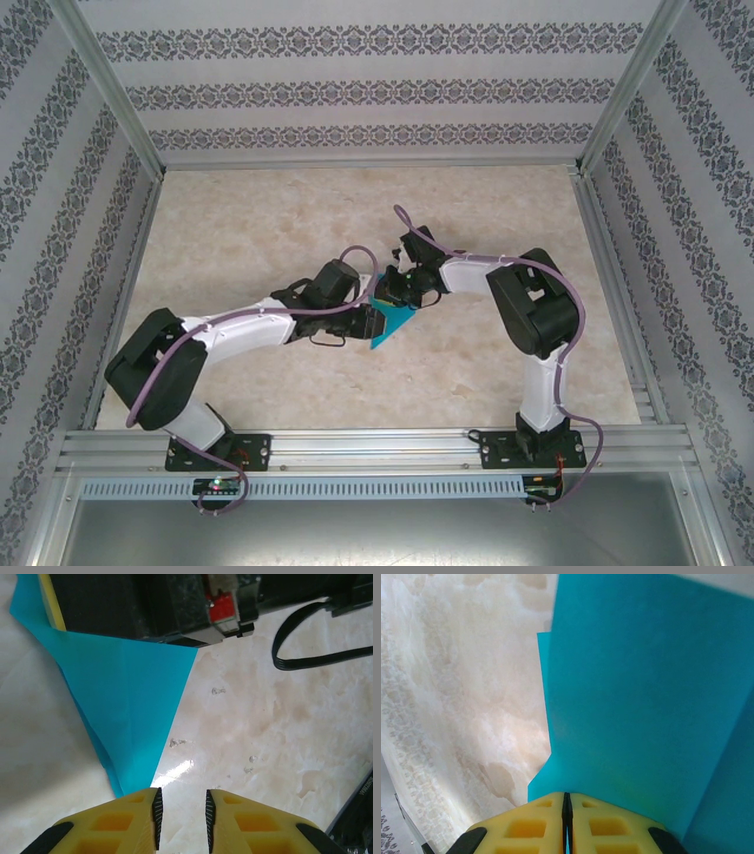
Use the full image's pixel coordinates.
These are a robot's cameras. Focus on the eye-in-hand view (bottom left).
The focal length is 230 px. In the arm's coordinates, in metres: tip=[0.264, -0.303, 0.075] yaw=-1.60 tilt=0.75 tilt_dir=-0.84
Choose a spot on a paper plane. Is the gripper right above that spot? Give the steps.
Paper plane: pixel (128, 703)
Spot straight below the gripper: (130, 772)
Gap right in the picture ~ -0.003 m
Gap up in the picture ~ 0.043 m
Picture right, in the arm's axes = (cos(yaw), sin(yaw)) = (cos(-1.60), sin(-1.60)) = (-0.029, -1.000)
Picture up, in the arm's axes = (-sin(yaw), cos(yaw)) = (1.000, -0.029)
Move = gap right * picture right + gap up * picture up = -0.003 * (-0.029, -1.000) + 0.043 * (1.000, -0.029) = (0.043, 0.002) m
New position = tip + move = (0.264, -0.303) + (0.043, 0.002) = (0.307, -0.301) m
Length of the move = sqrt(0.043**2 + 0.002**2) = 0.043 m
Lined up (within 0.02 m)? 0.043 >= 0.02, so no
